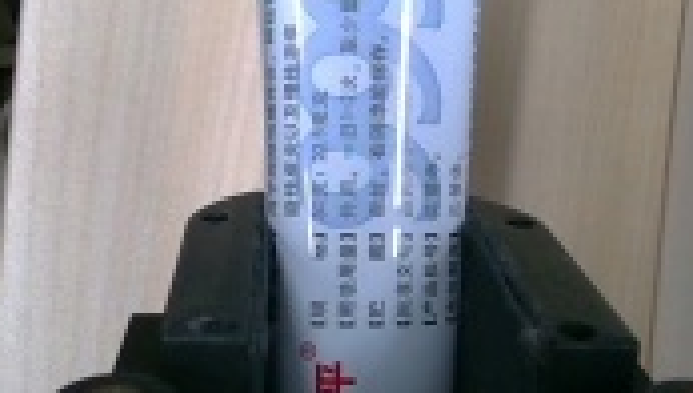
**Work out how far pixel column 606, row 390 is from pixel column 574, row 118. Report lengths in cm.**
13.1

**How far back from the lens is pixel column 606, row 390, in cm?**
7.6

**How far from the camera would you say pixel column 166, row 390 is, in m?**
0.071

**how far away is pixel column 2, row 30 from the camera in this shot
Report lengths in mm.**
292

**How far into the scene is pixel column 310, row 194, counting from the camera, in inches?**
3.6

